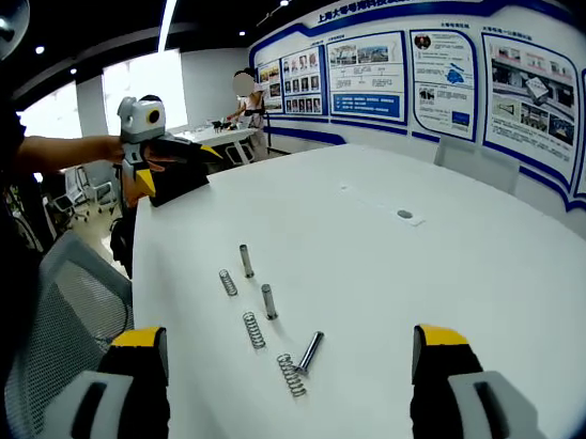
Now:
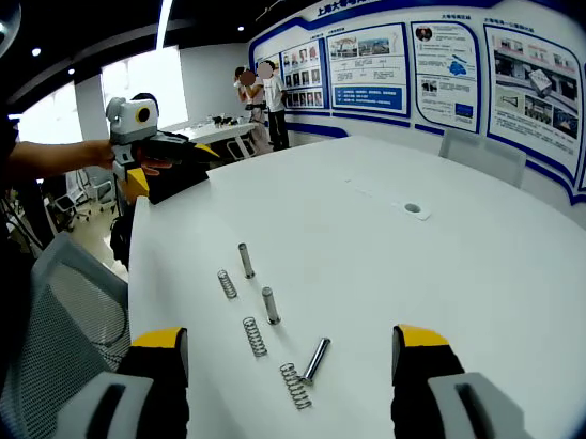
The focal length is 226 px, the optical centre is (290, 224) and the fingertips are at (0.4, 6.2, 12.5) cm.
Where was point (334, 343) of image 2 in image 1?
[328, 337]
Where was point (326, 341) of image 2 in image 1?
[320, 334]
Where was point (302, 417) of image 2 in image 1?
[297, 404]
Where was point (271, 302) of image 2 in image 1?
[269, 299]
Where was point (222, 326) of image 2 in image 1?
[223, 321]
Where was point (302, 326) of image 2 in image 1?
[298, 320]
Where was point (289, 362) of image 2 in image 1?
[285, 353]
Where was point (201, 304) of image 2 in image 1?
[202, 302]
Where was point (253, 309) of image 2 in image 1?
[253, 305]
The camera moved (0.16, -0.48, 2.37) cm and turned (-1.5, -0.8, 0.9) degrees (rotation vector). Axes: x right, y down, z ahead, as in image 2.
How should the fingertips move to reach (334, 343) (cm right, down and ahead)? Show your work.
In image 1: (328, 337)
Lens distortion: too large to triangulate
Estimated depth ≈ 23.0 cm
Right of the camera ≈ 5.0 cm
Down from the camera ≈ 13.8 cm
From the fingertips = (right, down, depth) - fingertips = (5.0, 13.8, 23.0) - (0.4, 6.2, 12.5) = (4.6, 7.6, 10.5) cm
Between the fingers? no
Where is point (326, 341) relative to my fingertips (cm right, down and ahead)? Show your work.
In image 1: (320, 334)
Lens distortion: large, but it has little effect on this depth
Without the rotation = (320, 334) rotated by (1.5, 0.8, -0.9) degrees = (324, 326)
Parallax in y = 326 - 341 = -15 px
Pixels from centre = 326 - 224 = 102 px
Depth = (focal length * move down - pixels from centre * move ahead) / parallax = (226 * (-0.48) - 102 * 2.37) / (-15) = (-108.48 - 241.74) / (-15) = -350.22 / (-15) = 23.3 cm
Right of the camera ≈ 4.1 cm
Down from the camera ≈ 13.5 cm
From the fingertips = (right, down, depth) - fingertips = (4.1, 13.5, 23.3) - (0.4, 6.2, 12.5) = (3.7, 7.3, 10.8) cm
Between the fingers? no
